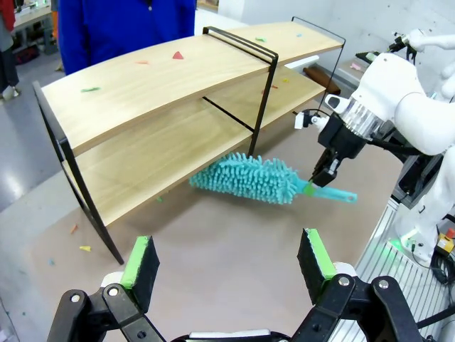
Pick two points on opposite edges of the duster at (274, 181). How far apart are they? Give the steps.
True size ~ 10.1 cm
Edges: (270, 203), (279, 161)
Size in the image = sqrt((279 - 270)**2 + (203 - 161)**2) = 43 px
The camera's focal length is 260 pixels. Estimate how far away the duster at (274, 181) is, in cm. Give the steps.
Depth = focal length * true size / size in the image = 260 * 10.1 / 43 = 61.1 cm
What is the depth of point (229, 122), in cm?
62.4
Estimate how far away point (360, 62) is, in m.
1.782
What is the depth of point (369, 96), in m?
0.417
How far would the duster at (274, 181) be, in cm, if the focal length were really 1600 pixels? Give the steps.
Depth = focal length * true size / size in the image = 1600 * 10.1 / 43 = 375.8 cm
